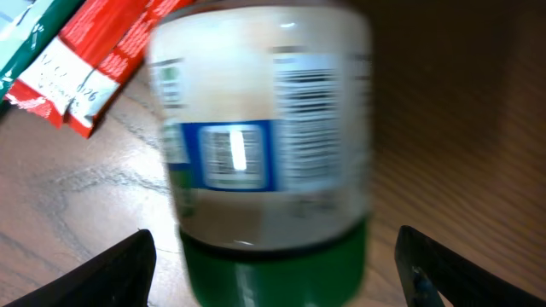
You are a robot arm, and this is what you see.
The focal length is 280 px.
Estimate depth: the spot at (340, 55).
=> The spot at (340, 55) sits about 6.1 centimetres away.
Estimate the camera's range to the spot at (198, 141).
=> That's 6.5 centimetres.
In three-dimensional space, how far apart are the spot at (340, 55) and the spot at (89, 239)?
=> About 14.6 centimetres, straight-line.
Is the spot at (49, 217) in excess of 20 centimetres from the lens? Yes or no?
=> no
